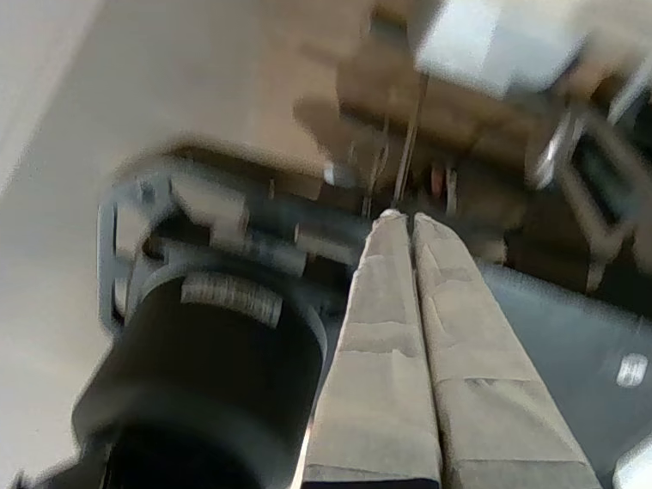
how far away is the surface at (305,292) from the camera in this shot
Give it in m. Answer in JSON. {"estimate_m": 0.224}
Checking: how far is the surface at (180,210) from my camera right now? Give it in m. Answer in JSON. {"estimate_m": 0.243}
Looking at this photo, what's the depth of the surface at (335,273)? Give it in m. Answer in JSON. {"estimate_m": 0.230}
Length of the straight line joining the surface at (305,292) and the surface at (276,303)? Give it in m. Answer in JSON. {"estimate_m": 0.012}
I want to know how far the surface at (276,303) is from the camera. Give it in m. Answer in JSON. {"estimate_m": 0.221}
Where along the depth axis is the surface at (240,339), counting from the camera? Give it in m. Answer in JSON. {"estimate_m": 0.211}
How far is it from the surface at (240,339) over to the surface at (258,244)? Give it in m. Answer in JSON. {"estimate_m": 0.041}
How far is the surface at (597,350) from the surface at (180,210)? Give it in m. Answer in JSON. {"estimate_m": 0.199}
